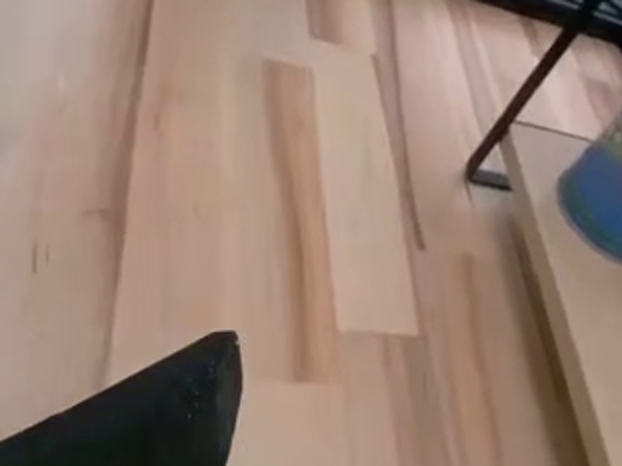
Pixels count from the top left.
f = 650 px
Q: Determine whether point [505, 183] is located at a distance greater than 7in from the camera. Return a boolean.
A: true
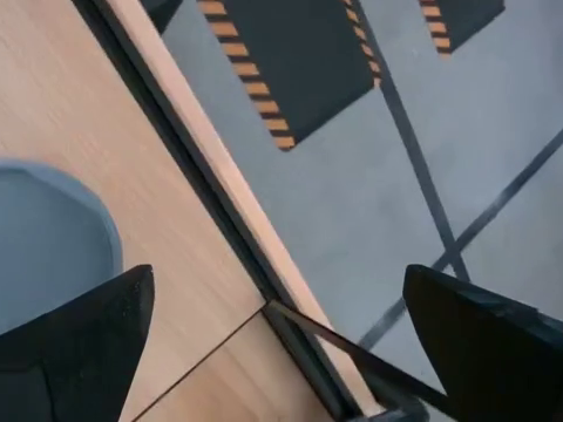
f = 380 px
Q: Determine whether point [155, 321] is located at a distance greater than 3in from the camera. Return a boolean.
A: true
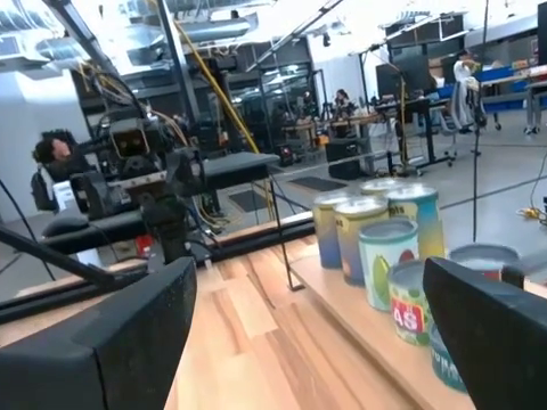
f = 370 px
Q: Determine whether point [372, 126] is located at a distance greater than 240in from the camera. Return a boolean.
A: false
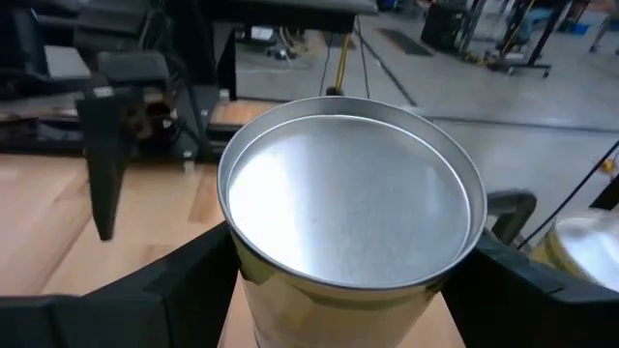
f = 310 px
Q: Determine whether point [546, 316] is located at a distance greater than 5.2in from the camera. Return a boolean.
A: false
